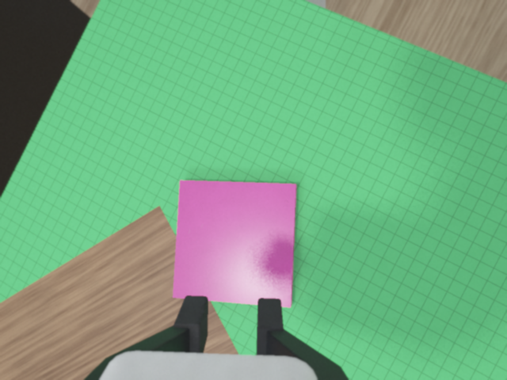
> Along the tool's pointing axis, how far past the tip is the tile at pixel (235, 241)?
11.2 centimeters or so.
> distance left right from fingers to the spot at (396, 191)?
Best guess: 9.8 centimeters to the right.
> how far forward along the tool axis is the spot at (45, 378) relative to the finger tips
Approximately 11.4 centimeters.
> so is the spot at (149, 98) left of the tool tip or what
Yes
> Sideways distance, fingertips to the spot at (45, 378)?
For the spot at (45, 378): 14.5 centimeters to the left.
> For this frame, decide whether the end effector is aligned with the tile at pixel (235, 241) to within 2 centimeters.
Yes
